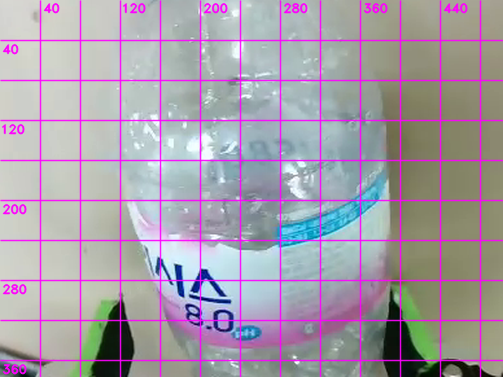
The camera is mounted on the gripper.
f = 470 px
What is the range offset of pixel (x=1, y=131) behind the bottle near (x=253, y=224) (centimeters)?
6.2
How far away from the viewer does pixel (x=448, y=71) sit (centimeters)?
10.6
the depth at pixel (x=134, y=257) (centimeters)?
16.3
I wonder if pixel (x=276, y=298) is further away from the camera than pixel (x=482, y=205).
no
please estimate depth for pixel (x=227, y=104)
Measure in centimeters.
7.8
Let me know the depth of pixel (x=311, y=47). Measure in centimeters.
8.2
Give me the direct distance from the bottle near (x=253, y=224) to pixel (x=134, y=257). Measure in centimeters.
9.1
